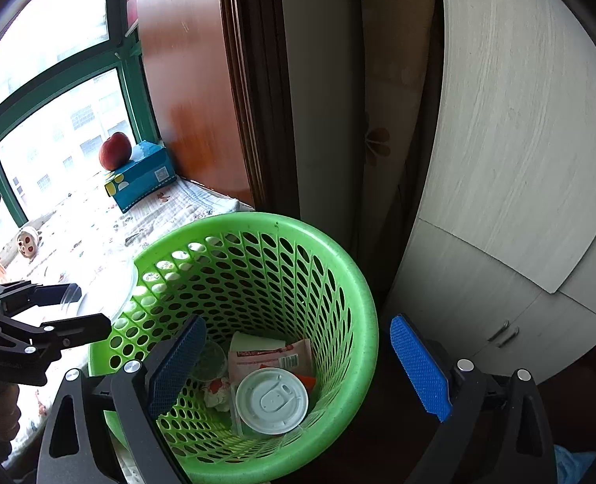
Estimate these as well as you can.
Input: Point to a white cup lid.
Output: x=272, y=401
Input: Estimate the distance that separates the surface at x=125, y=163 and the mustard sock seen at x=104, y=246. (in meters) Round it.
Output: Mustard sock not visible.
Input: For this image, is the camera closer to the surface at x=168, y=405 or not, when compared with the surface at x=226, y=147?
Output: Yes.
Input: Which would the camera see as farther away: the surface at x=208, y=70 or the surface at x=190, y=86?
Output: The surface at x=190, y=86.
